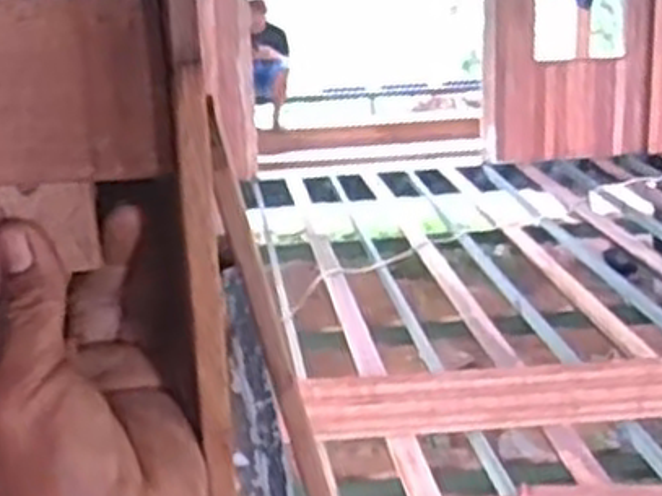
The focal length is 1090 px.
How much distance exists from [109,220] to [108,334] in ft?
0.160

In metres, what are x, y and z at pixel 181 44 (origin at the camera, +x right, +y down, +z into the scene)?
(-0.050, -0.068, 0.365)

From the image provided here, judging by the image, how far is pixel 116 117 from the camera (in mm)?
380

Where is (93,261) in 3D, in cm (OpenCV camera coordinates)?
(-8.8, 0.5, 40.7)

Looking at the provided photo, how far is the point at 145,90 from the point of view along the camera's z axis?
0.378 m

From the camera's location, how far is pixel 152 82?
0.377 metres

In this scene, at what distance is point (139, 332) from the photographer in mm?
442

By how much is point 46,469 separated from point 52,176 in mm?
101

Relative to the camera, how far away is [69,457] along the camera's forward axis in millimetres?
369

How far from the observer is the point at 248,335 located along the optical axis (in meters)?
1.233

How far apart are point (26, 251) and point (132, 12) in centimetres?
9.2

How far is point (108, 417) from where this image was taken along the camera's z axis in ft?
1.252

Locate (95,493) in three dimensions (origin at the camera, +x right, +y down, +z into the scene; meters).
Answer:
(-0.080, 0.083, 0.369)

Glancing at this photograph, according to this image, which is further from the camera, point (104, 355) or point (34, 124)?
point (104, 355)

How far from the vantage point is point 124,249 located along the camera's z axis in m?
0.410

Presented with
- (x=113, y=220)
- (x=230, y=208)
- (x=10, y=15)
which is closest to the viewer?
(x=10, y=15)

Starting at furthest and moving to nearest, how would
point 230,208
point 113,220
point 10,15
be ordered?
point 230,208
point 113,220
point 10,15

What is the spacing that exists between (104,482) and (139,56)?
0.146 m

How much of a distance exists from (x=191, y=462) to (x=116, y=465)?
0.033m

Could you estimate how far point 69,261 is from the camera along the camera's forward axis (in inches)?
15.94

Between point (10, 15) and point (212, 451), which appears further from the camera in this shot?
point (212, 451)
